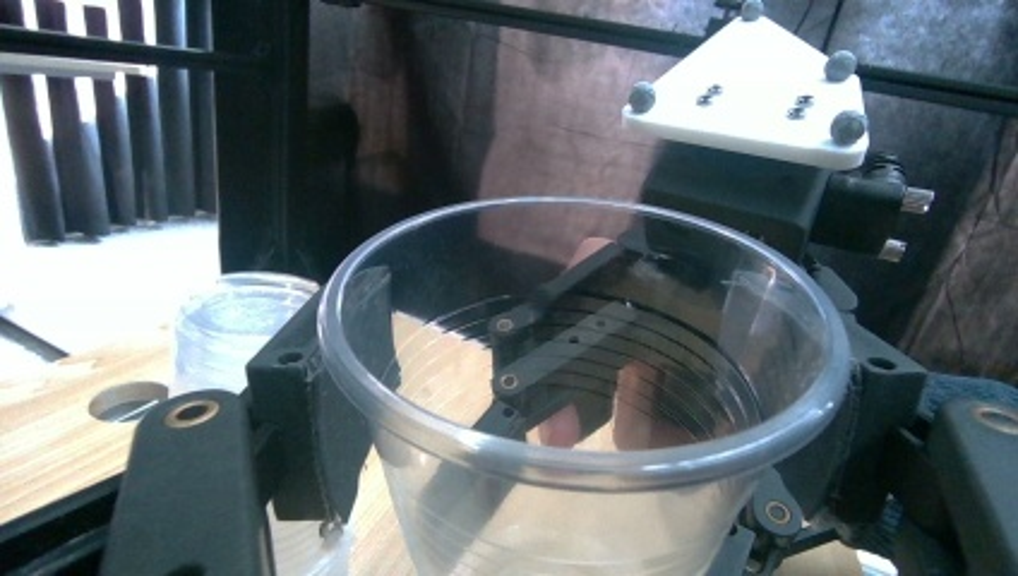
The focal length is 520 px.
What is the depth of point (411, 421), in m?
0.06
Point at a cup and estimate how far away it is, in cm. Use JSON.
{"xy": [606, 366], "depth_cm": 14.4}
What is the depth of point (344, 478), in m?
0.08
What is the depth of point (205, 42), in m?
1.98
